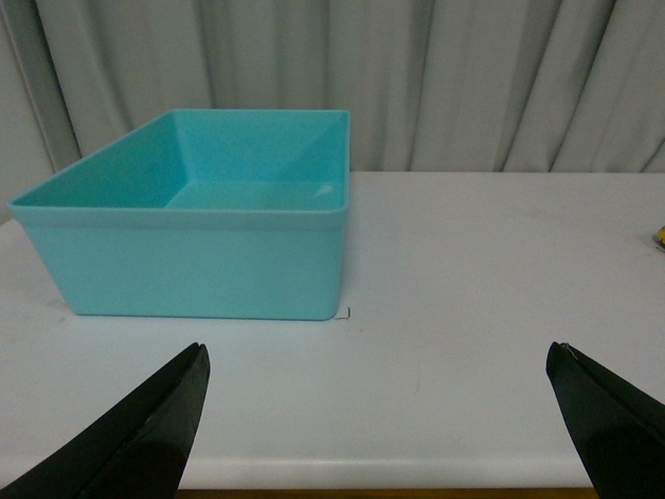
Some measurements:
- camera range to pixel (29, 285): 40.6cm
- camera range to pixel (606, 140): 61.8cm
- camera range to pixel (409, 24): 52.9cm
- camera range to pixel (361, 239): 49.6cm
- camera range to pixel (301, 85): 58.5cm
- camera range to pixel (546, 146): 62.8cm
